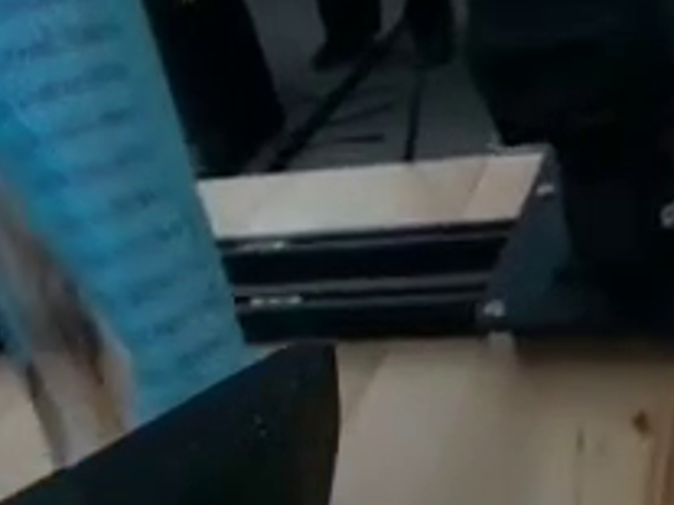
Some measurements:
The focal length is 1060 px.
Measure how far point 112,259 and point 382,327 are from each other. Report lengths in inches. A rough figure will do.
Answer: 12
Measure how far point 496,275 and point 558,96 are from each other. Report lengths in inches. A rough figure will do.
Answer: 4
Measure how far point 288,158 and point 395,265 are from each other. Report lengths in inches. A rough figure will do.
Answer: 91
Point 496,275 is how far from the camera? Report lengths in inches. A rough figure will do.
Answer: 19
i need the depth for point 626,395
Report lengths in inches. A rough figure will do.
Answer: 17
How far away does point 112,259 sit from the point where this was shot? Report lengths in inches. A rough figure will do.
Answer: 8
Along the viewing direction, how far away is point 395,265? Report lengths in inches. A rough figure will do.
Answer: 22
